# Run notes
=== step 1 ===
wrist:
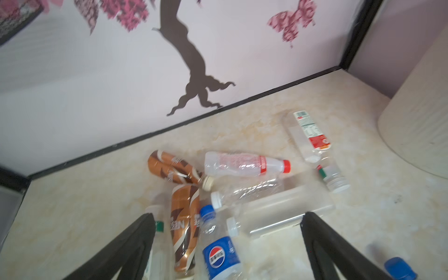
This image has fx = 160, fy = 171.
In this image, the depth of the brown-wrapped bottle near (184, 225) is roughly 29 cm.
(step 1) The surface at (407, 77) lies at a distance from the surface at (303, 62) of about 30 cm.
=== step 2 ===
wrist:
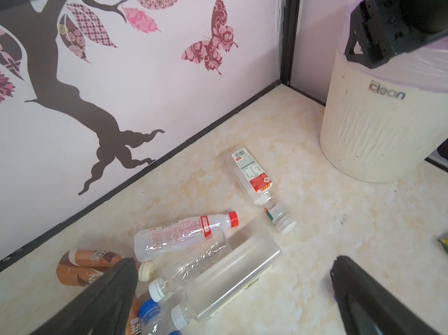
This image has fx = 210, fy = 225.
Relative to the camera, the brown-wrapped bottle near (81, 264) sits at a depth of 40 cm.
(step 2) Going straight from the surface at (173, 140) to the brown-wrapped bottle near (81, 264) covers 36 cm.
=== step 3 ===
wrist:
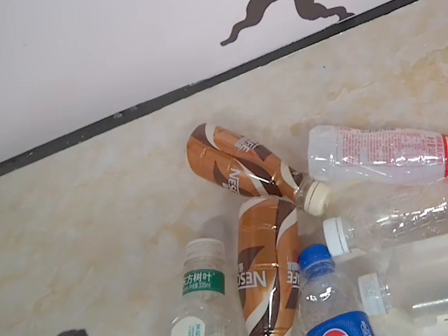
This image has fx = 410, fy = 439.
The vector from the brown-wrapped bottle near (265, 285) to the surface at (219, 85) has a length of 30 cm.
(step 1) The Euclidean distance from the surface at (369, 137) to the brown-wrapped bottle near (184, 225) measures 51 cm.
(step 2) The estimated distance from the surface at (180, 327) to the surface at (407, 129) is 48 cm.
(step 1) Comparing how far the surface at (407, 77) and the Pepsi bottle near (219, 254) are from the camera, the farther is the surface at (407, 77).
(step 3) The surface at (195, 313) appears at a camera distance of 38 cm.
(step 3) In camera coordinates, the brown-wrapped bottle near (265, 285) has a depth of 37 cm.
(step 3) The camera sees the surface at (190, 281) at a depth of 41 cm.
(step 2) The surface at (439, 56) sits 24 cm from the camera.
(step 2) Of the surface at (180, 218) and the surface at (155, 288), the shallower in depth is the surface at (155, 288).
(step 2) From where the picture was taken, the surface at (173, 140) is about 64 cm away.
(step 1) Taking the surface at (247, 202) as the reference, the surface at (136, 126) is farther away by 16 cm.
